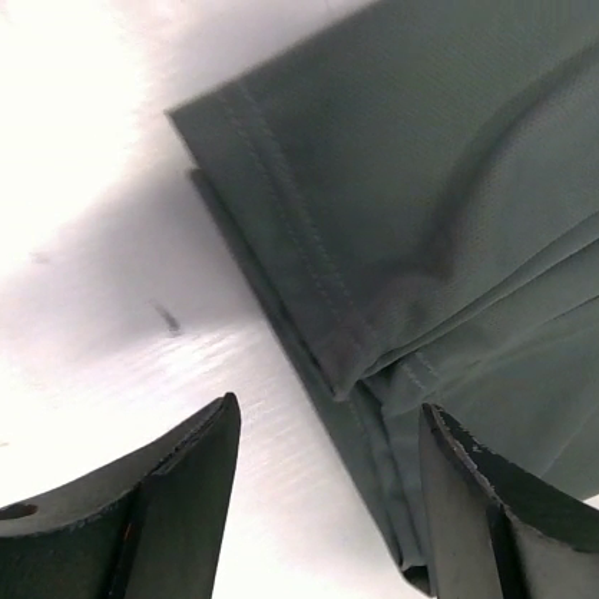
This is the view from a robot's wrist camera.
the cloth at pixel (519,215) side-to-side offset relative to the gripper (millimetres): right by 59
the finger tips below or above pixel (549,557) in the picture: above
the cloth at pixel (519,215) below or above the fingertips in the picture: above
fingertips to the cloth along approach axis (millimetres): 66
